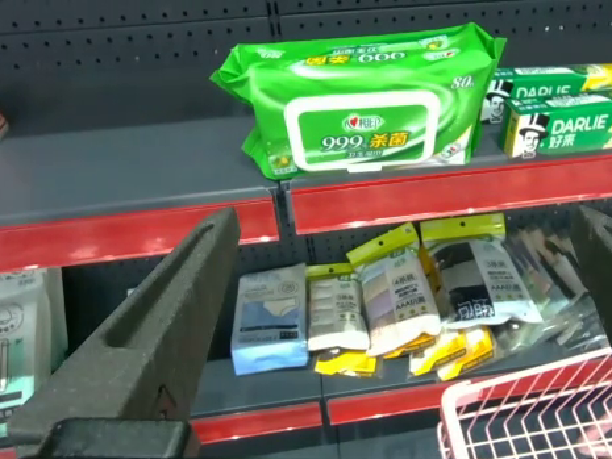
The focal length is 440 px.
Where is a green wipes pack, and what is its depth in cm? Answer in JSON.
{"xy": [366, 100], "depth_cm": 31.8}
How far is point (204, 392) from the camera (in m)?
0.680
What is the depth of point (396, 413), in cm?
72.0
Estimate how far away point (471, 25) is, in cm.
35.4
